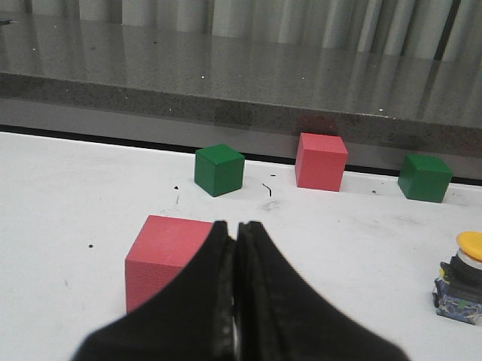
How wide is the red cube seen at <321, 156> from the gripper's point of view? 6.9 cm.
